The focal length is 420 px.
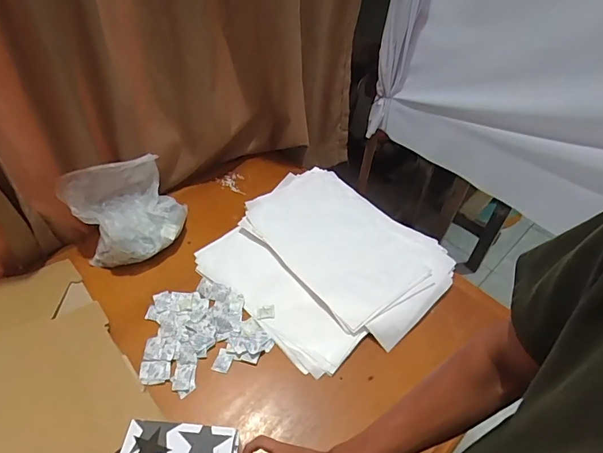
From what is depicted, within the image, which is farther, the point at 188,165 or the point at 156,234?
the point at 188,165

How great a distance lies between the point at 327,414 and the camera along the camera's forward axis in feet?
2.25

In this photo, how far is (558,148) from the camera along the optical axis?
91.2 centimetres

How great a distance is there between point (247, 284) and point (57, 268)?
0.38 m

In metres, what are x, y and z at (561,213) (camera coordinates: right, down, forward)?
(0.609, -0.031, 0.982)

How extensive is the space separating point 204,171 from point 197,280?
310 millimetres

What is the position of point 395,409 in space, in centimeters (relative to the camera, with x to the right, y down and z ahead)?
(11.0, 21.3, 49.0)

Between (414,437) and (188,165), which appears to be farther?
(188,165)

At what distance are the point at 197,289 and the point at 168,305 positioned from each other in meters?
0.07

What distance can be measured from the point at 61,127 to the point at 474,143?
2.939 ft

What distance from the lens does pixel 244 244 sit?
0.88 m

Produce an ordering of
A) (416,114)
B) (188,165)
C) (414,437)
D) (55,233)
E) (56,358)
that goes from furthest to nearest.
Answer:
1. (416,114)
2. (188,165)
3. (55,233)
4. (56,358)
5. (414,437)

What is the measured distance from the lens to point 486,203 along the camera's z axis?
1.74 meters

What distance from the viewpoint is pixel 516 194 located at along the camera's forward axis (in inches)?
40.24

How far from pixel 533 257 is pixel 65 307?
2.489ft

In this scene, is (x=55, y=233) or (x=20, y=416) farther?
(x=55, y=233)

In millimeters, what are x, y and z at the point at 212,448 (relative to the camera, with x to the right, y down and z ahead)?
(-114, 284, 536)

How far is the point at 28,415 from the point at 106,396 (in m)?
0.10

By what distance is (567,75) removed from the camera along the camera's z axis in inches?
34.36

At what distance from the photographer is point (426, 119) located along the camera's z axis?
110.7cm

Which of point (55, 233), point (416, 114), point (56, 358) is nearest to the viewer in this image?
point (56, 358)

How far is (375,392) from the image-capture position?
720 millimetres

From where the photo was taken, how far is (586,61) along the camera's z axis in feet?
2.80
